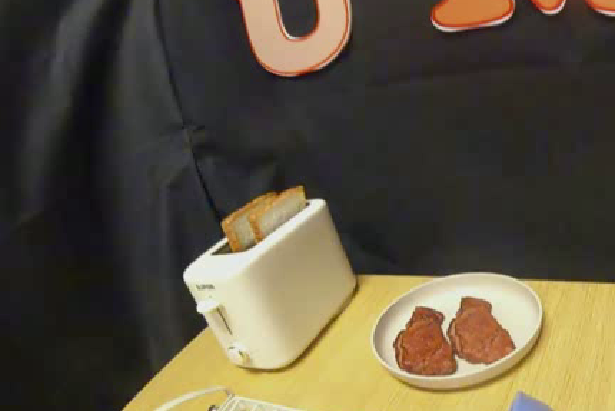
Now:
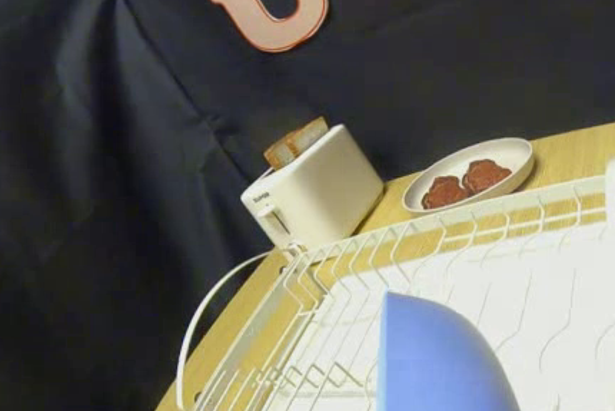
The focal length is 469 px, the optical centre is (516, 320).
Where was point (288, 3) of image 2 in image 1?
[307, 19]
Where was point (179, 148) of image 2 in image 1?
[152, 156]
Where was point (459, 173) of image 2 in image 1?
[447, 312]
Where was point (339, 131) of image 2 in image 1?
[318, 209]
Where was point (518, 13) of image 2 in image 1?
[574, 112]
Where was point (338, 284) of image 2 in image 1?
out of view
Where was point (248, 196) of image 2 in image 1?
[193, 277]
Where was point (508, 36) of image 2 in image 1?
[552, 137]
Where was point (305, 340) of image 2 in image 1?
out of view
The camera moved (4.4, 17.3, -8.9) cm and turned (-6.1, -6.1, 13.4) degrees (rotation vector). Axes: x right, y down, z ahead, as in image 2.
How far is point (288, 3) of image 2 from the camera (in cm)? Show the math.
Same point in image 1: (307, 19)
Lens distortion: too large to triangulate
Estimated depth ~ 57.6 cm
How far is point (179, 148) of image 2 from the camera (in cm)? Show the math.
Same point in image 1: (152, 156)
Lens distortion: too large to triangulate
Estimated depth ~ 78.8 cm
